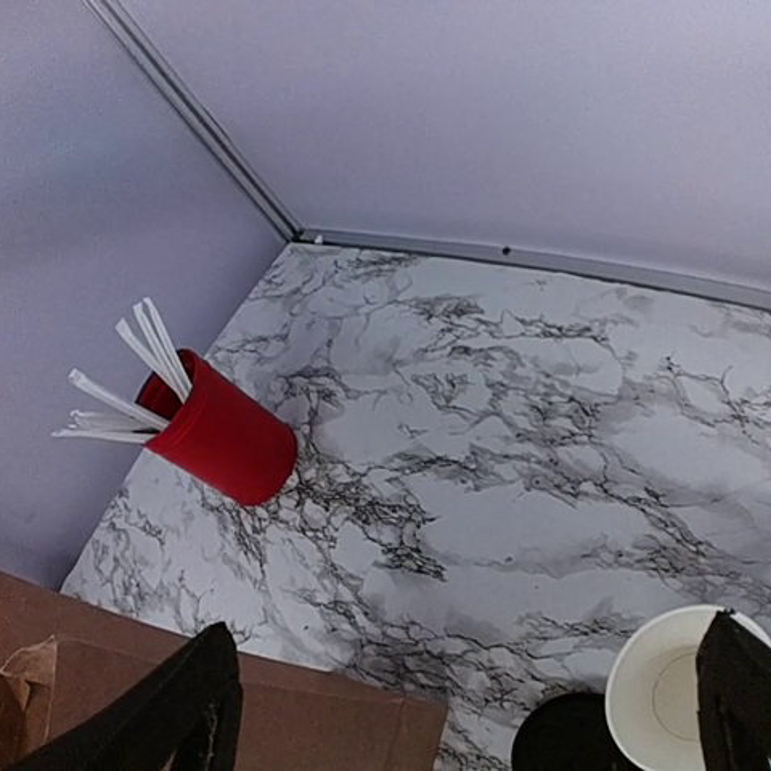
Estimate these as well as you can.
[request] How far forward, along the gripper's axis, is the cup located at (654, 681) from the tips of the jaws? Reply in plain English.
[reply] Along the gripper's pointing direction, the cup located at (654, 681) lies ahead of the fingertips by 8.4 centimeters.
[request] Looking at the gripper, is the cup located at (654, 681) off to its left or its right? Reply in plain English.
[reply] The cup located at (654, 681) is positioned to the gripper's right.
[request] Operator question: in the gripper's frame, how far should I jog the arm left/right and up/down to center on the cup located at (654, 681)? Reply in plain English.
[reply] The in-plane displacement from the gripper axis to the cup located at (654, 681) amounts to 9.3 centimeters right and 14.8 centimeters down.
